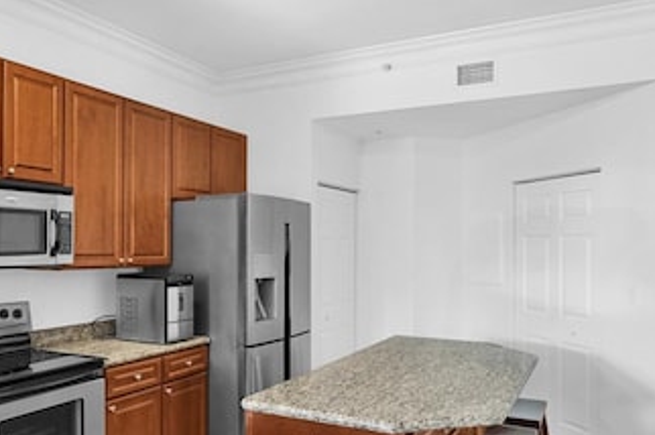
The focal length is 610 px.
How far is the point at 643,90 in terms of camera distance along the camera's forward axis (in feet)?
13.0

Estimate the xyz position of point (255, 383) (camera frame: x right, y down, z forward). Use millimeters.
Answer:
(-476, 1066, 3843)

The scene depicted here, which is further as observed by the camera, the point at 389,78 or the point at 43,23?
the point at 389,78

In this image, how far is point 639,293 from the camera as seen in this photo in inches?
156

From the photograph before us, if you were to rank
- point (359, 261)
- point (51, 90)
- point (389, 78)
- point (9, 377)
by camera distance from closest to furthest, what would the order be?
point (9, 377) < point (51, 90) < point (389, 78) < point (359, 261)

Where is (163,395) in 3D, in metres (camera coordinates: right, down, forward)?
(-0.98, 1.05, 3.49)

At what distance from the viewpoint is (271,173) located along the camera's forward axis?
488cm

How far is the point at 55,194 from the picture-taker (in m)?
3.10

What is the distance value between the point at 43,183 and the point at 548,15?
3.20 metres

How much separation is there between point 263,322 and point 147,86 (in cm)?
191

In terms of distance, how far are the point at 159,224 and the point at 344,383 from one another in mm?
1901

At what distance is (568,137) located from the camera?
4542 mm

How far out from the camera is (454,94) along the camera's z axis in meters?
4.33

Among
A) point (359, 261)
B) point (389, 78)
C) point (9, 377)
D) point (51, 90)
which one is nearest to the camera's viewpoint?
point (9, 377)

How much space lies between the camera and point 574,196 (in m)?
4.53

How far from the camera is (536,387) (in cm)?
480

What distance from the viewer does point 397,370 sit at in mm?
2814

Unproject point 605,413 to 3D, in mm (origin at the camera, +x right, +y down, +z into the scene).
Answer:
(1813, 1303, 4163)

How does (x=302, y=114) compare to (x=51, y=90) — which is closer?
(x=51, y=90)

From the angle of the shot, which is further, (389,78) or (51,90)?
(389,78)

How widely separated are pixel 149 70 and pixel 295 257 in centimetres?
173

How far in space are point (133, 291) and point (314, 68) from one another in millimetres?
2226

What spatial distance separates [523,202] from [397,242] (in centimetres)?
107
